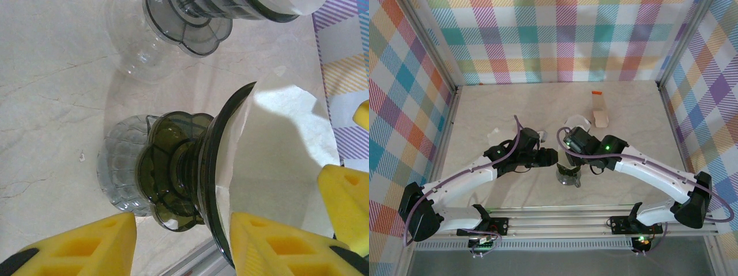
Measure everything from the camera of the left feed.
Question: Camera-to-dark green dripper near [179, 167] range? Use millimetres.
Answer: 168 mm.

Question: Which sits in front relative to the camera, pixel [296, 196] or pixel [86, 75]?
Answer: Pixel [296, 196].

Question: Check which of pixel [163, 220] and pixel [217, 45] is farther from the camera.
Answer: Pixel [217, 45].

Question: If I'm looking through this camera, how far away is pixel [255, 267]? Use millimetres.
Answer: 64 mm.

